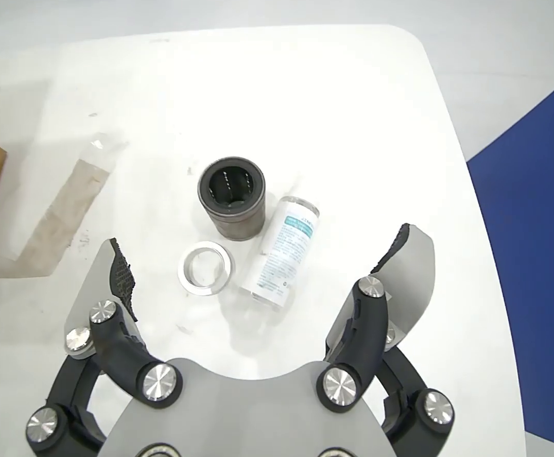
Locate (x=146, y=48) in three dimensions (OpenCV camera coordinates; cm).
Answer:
(-18.5, -25.3, 31.7)

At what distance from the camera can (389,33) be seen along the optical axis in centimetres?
33.4

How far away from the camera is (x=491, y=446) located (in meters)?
0.197

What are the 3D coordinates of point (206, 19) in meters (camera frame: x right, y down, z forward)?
(-0.410, -1.199, 1.303)

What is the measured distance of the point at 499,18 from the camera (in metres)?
1.335

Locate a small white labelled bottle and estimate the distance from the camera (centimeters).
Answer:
(283, 254), 19.9 centimeters

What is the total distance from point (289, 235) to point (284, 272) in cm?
3.0

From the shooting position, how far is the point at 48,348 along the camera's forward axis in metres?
0.205

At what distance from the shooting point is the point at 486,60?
4.039 feet

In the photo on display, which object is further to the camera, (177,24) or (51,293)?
(177,24)

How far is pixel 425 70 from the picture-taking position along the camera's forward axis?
12.39 inches

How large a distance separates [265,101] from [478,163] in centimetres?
54.0

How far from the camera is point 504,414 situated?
0.670 feet

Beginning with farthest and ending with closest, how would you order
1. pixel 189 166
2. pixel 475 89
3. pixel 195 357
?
1. pixel 475 89
2. pixel 189 166
3. pixel 195 357

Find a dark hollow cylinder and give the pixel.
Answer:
[231, 202]

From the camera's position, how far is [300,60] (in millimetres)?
313

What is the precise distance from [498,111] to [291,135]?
1.428 meters

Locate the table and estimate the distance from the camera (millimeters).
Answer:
(354, 131), 282 millimeters

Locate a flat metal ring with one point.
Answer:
[207, 267]

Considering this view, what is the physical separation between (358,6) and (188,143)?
1.696 metres
